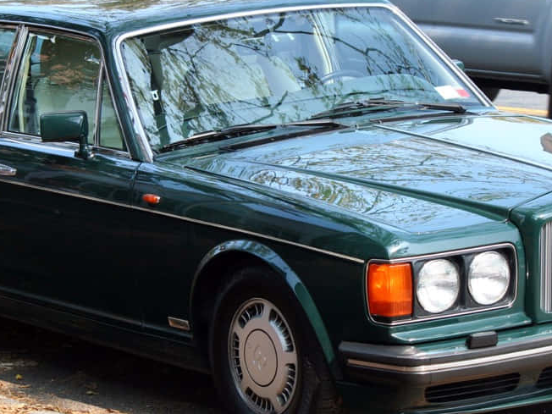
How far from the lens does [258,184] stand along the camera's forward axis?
574 cm

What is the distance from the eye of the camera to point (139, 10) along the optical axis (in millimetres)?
6706

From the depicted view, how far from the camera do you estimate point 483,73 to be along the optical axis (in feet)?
40.5

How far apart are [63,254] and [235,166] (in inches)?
40.3

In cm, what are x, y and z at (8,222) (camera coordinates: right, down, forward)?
(-118, 7, 681)

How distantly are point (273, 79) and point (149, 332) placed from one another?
46.6 inches

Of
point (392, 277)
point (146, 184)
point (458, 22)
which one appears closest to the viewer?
point (392, 277)

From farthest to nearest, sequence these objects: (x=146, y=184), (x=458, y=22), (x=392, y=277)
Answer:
(x=458, y=22), (x=146, y=184), (x=392, y=277)

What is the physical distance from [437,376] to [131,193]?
160 cm

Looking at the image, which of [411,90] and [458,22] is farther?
[458,22]

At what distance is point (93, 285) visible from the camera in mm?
6451

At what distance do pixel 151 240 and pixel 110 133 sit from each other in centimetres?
57

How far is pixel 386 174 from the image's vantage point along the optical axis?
18.9ft

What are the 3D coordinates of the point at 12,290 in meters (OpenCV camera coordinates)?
(-1.18, 0.37, 6.90)

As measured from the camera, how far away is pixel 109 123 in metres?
6.42

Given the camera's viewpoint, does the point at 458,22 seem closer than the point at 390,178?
No

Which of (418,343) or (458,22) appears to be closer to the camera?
(418,343)

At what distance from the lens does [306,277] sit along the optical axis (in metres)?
5.43

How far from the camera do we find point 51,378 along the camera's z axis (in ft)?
23.1

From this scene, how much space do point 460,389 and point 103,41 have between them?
2.20 metres

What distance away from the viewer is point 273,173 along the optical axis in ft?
19.1

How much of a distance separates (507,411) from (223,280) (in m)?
1.30

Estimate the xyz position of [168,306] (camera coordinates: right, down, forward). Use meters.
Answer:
(-0.43, 0.39, 6.10)
